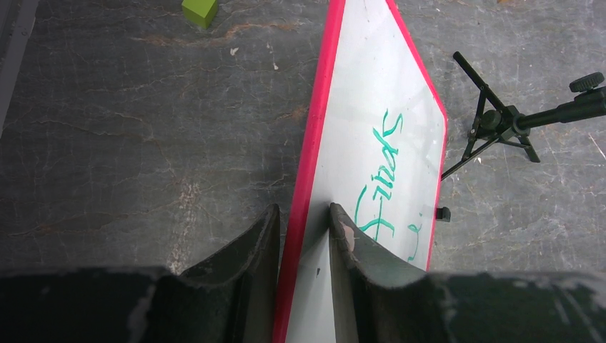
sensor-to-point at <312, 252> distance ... 0.139 meters
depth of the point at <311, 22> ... 0.356 meters
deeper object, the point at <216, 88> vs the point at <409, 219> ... the point at <216, 88>
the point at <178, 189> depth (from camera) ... 0.311 meters
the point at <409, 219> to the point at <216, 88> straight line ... 0.233 meters
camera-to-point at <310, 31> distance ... 0.355 meters
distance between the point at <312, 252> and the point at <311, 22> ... 0.302 meters
